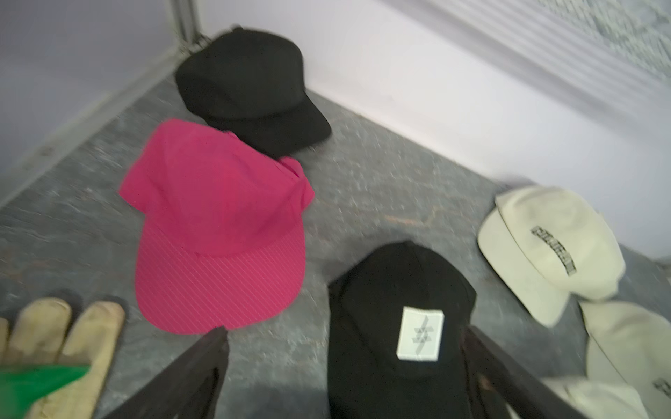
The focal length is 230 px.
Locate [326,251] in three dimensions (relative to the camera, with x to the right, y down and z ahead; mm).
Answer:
(-15, 58, 322)

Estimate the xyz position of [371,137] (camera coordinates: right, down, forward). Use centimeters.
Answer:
(6.3, -12.4, 44.9)

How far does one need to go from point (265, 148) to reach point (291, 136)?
0.050m

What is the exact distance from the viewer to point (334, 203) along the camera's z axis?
0.359m

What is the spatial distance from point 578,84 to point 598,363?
415 millimetres

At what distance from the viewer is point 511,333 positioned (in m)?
0.347

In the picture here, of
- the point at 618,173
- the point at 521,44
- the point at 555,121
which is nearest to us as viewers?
the point at 521,44

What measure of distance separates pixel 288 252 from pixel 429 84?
1.230 feet

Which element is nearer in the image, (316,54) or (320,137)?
(320,137)

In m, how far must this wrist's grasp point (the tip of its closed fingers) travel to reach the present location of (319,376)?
0.202

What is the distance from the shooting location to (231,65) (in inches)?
13.06

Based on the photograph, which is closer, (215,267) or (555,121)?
(215,267)

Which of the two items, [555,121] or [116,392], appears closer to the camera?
[116,392]

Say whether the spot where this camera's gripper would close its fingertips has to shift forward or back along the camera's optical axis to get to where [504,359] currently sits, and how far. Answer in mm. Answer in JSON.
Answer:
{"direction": "back", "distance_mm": 26}

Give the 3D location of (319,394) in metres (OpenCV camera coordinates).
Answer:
(-0.020, 0.185, 0.248)

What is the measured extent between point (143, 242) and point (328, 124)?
11.89 inches

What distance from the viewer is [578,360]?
361 mm

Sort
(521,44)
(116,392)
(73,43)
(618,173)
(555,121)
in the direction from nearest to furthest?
(116,392) < (73,43) < (521,44) < (555,121) < (618,173)

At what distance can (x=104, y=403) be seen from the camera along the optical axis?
20.0 cm

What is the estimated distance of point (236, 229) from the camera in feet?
0.879

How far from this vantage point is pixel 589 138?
16.81 inches

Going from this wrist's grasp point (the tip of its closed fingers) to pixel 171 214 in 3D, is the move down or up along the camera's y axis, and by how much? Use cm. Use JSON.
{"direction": "up", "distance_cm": 4.3}

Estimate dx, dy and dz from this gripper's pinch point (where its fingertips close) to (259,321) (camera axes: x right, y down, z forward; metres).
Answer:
(-0.084, 0.064, 0.156)

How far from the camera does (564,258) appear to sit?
39.3 centimetres

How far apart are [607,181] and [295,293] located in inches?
25.22

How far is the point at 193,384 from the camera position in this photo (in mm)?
79

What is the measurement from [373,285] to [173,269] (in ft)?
0.707
